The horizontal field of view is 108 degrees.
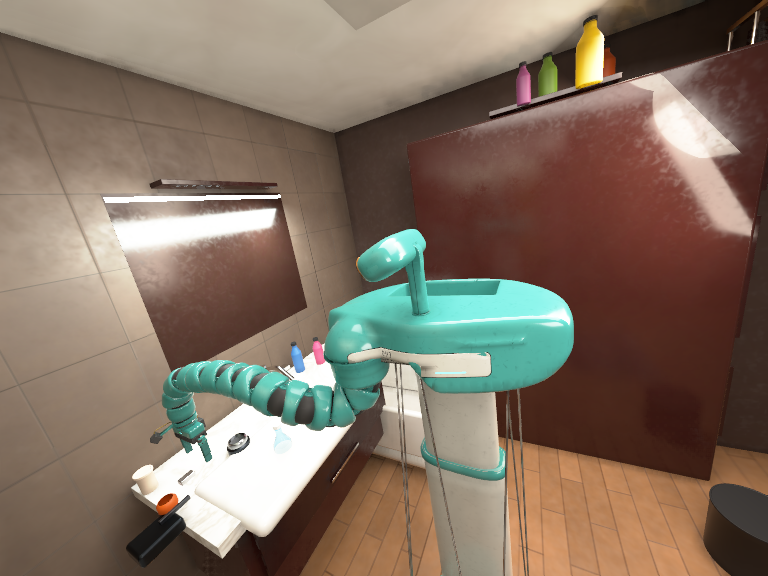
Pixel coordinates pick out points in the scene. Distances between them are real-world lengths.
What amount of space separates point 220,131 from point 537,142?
5.766 ft

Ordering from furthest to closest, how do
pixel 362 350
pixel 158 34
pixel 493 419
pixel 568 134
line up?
pixel 568 134 > pixel 158 34 > pixel 493 419 > pixel 362 350

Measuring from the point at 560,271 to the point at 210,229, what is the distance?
201.2 cm

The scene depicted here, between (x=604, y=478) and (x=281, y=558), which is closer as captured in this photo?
(x=281, y=558)

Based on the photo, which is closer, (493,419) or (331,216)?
(493,419)

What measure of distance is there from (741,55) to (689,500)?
225.2cm

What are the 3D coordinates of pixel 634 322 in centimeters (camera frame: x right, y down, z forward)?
(144.1, 19.8, 159.3)

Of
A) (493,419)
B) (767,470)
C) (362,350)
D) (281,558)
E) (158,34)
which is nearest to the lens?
(362,350)

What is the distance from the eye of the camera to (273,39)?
113.2cm

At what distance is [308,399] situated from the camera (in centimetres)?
70.4

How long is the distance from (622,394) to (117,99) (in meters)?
3.023

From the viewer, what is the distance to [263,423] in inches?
55.61

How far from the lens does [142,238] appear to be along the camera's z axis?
1206mm

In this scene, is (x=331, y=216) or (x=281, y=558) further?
(x=331, y=216)

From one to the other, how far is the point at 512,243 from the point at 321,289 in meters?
1.433

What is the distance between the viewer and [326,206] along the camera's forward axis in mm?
2312

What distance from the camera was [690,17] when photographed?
54.94 inches

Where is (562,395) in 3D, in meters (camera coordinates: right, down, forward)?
(1.221, 0.736, 1.894)

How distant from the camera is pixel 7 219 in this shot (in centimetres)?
89.5

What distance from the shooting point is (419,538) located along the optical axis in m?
1.623

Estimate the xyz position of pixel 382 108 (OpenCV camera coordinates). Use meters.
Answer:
(-0.011, -1.330, 2.052)

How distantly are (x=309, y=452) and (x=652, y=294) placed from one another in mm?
1934

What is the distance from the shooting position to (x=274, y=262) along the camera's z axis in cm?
182.6
